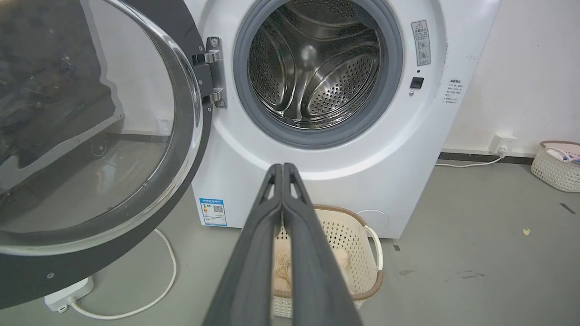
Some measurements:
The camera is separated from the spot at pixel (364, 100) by 0.498 m.
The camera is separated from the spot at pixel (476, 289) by 0.563 m.
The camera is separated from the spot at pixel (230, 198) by 0.612 m.
